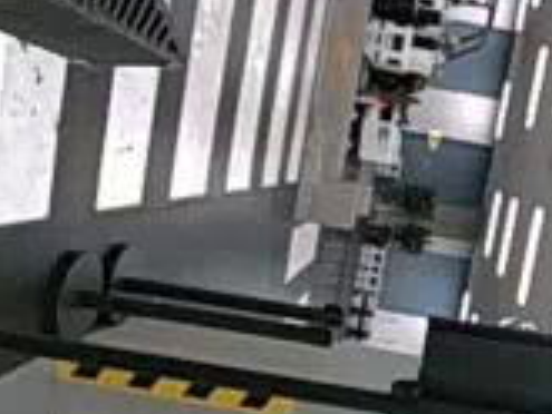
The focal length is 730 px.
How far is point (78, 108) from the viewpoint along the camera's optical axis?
2.35 m

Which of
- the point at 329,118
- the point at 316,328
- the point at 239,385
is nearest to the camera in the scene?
the point at 239,385

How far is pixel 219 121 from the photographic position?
148.46 inches

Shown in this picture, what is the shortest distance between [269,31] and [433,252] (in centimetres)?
647.4

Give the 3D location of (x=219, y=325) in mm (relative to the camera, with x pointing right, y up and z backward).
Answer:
(-172, -391, -2443)

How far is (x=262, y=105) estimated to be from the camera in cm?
459.2

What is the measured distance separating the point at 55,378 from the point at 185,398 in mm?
414

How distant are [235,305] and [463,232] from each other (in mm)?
7699

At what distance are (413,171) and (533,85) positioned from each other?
6.624ft

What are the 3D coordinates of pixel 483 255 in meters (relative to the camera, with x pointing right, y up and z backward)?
(2.918, -0.679, -9.869)

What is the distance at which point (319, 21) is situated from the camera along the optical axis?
5988mm

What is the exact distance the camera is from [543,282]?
6.90 m

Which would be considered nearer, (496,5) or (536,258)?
(536,258)

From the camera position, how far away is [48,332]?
235.7cm

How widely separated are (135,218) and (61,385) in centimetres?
72.6

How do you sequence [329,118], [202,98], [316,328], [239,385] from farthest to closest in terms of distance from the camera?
[329,118] > [202,98] > [316,328] > [239,385]

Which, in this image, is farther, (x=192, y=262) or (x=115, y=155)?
(x=192, y=262)

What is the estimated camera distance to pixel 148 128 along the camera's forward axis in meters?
2.91

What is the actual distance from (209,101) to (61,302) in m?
1.48

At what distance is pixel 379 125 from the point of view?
8.32m

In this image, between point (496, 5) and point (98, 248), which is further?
point (496, 5)

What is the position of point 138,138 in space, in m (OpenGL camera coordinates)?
(-0.477, 0.246, -2.828)

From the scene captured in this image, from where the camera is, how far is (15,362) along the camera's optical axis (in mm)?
2214
